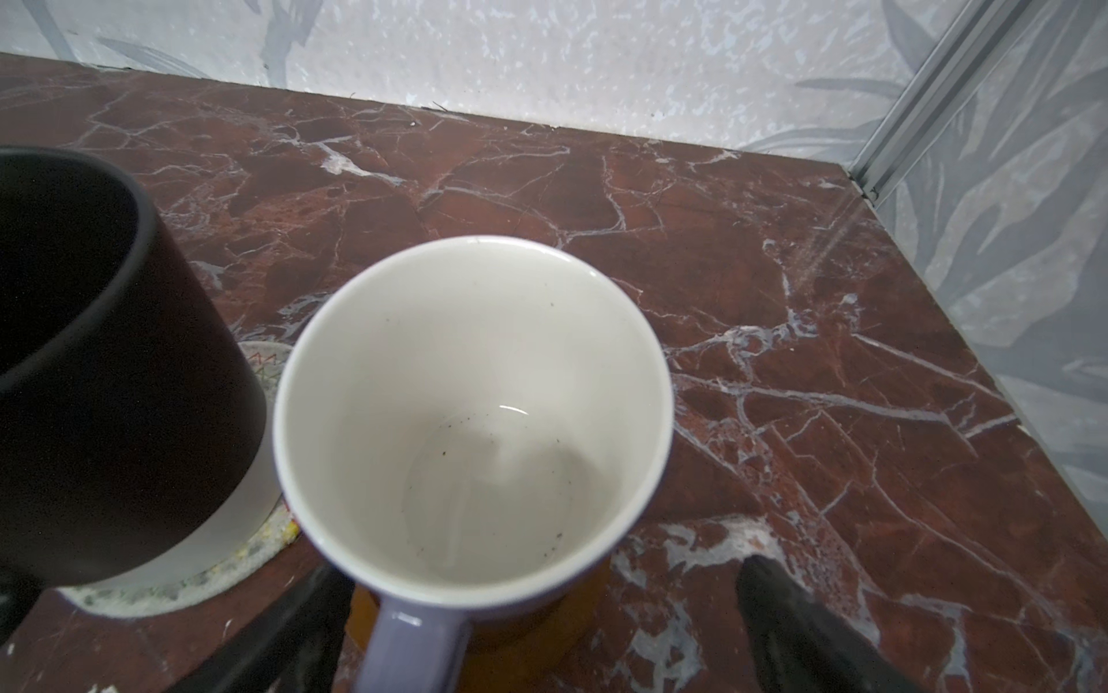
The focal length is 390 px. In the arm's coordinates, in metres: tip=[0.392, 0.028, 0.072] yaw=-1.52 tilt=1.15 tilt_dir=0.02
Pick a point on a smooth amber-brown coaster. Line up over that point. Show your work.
Smooth amber-brown coaster: pixel (517, 648)
Where the gripper would land: (523, 607)
Offset right in the image ≈ -0.002 m
Offset up in the image ≈ -0.010 m
Image right, in the arm's axes = (cos(yaw), sin(yaw)) = (cos(-1.52), sin(-1.52)) = (0.051, -0.999)
Image up, in the arm's axes = (-sin(yaw), cos(yaw)) = (0.999, 0.051)
Move = offset right × image right + offset up × image up = -0.002 × (0.051, -0.999) + (-0.010) × (0.999, 0.051) = (-0.010, 0.001) m
Target = tip + move = (0.392, 0.028) + (-0.010, 0.001) = (0.382, 0.029) m
Distance to move = √((-0.010)² + 0.001²) = 0.010 m
Lined up already (within 0.02 m)? 0.010 < 0.02, so yes
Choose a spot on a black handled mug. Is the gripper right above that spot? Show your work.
Black handled mug: pixel (133, 400)
Where the gripper would land: (523, 607)
Offset right in the image ≈ -0.088 m
Offset up in the image ≈ 0.025 m
Image right, in the arm's axes = (cos(yaw), sin(yaw)) = (cos(-1.52), sin(-1.52)) = (0.051, -0.999)
Image up, in the arm's axes = (-sin(yaw), cos(yaw)) = (0.999, 0.051)
Move = offset right × image right + offset up × image up = -0.088 × (0.051, -0.999) + 0.025 × (0.999, 0.051) = (0.020, 0.089) m
Target = tip + move = (0.392, 0.028) + (0.020, 0.089) = (0.412, 0.117) m
Distance to move = √(0.020² + 0.089²) = 0.091 m
Lined up (within 0.02 m)? 0.091 ≥ 0.02, so no
